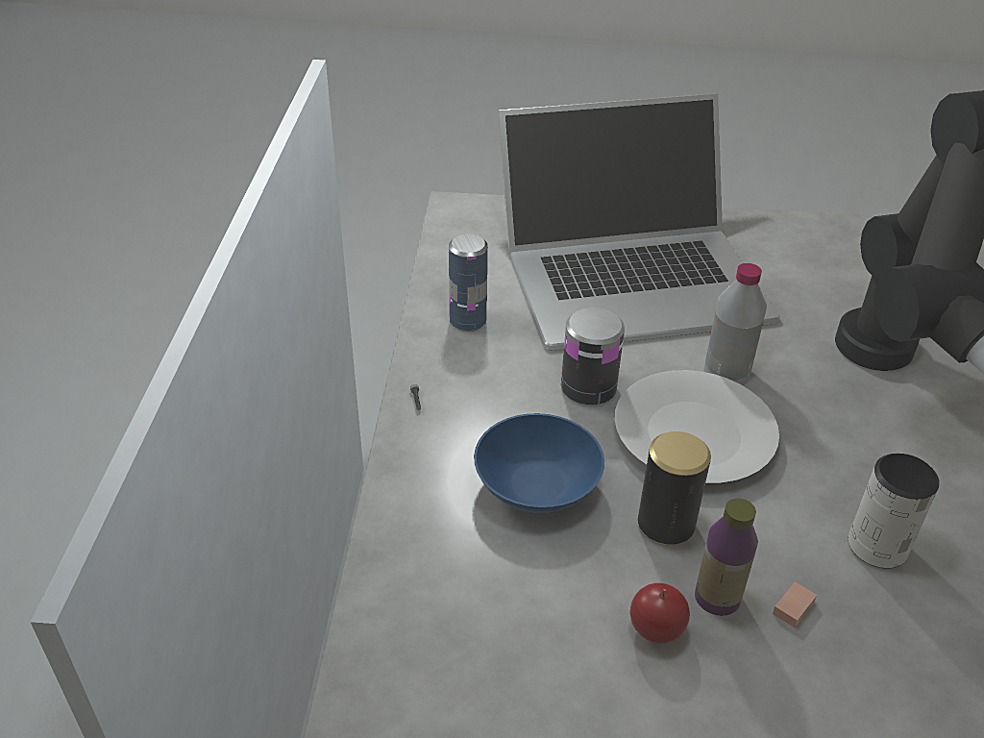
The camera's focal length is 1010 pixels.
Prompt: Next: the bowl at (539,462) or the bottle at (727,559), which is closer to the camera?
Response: The bottle is nearer the lens.

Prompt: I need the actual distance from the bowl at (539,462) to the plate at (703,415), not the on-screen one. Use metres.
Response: Straight line: 0.23 m.

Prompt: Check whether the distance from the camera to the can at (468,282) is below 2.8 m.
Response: Yes.

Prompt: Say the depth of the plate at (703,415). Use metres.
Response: It's about 1.30 m away.

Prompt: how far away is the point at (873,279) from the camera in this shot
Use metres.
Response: The camera is 1.34 m from the point at (873,279).

